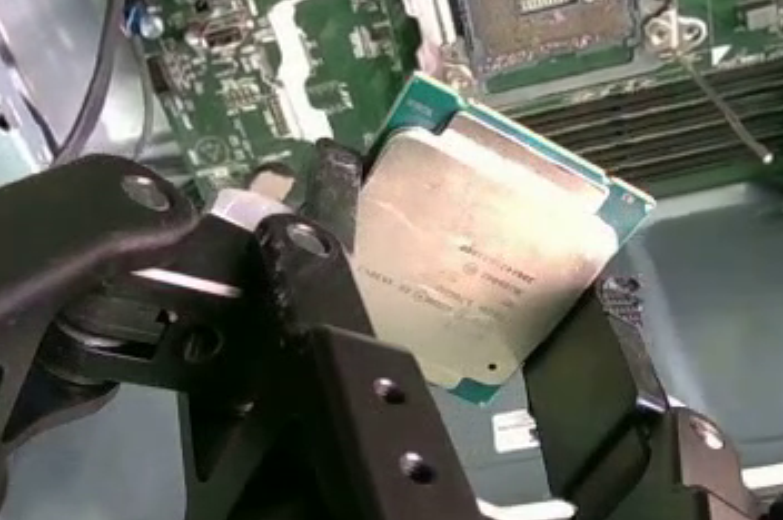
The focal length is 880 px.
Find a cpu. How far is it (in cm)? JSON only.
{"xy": [483, 270], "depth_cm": 14.7}
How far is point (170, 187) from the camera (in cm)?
10.8
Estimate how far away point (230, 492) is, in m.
0.10
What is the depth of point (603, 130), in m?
0.32
